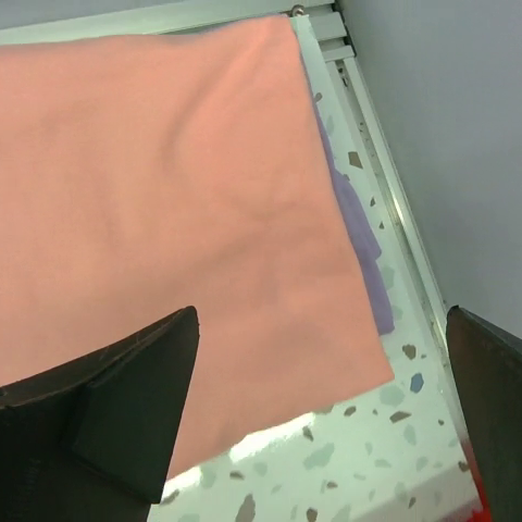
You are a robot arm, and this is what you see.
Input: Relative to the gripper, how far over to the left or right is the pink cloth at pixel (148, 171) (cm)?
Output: left: 10.8 centimeters
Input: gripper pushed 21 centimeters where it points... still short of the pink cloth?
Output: nope
